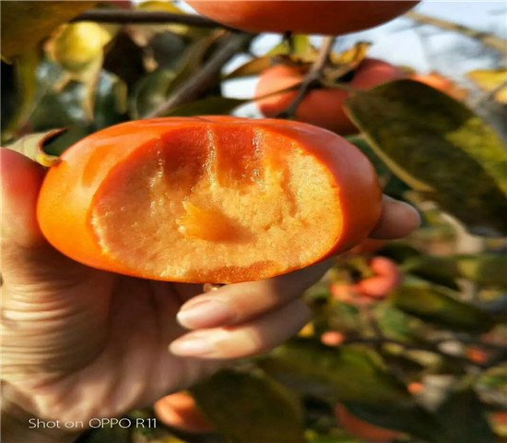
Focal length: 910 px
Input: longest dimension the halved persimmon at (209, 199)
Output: 7.9 cm
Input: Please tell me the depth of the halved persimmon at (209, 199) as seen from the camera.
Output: 21.5 cm
